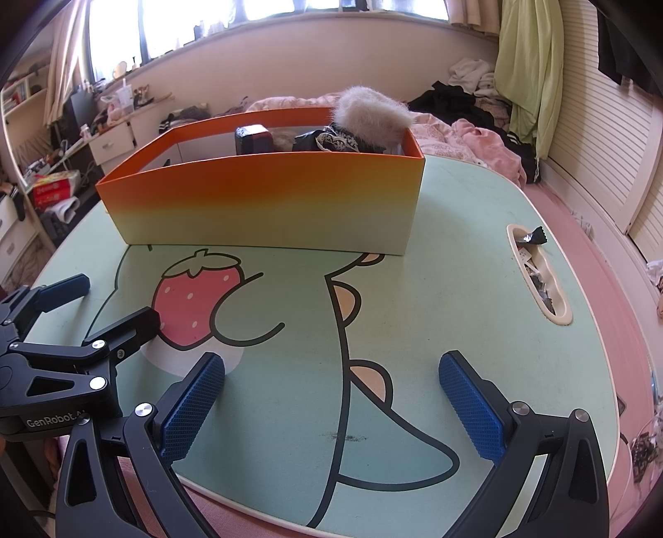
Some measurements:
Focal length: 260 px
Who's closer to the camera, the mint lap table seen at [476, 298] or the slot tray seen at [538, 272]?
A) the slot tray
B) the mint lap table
B
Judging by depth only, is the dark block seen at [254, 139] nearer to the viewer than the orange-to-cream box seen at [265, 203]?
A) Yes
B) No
B
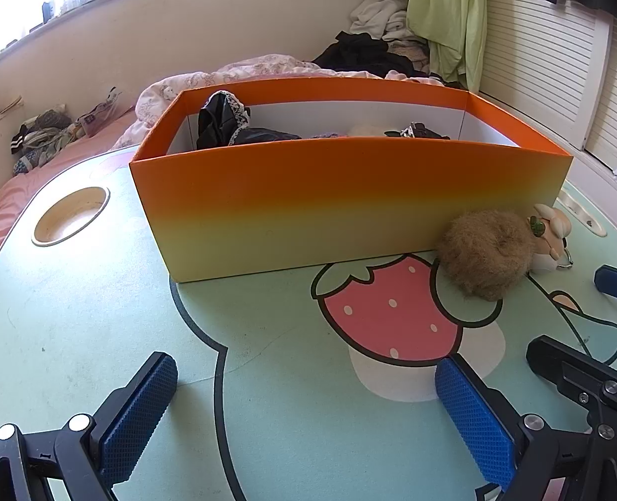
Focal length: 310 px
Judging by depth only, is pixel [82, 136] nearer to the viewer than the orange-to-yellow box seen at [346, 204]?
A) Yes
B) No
B
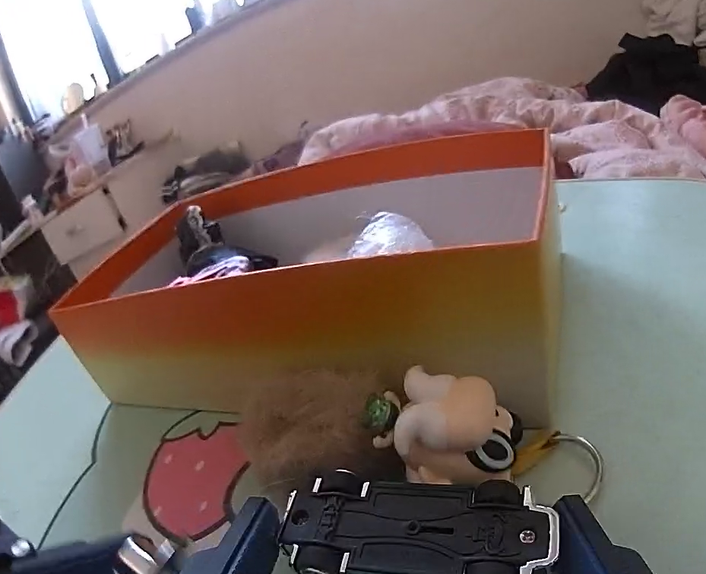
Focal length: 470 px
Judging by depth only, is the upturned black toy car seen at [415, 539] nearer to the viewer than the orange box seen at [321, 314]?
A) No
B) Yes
B
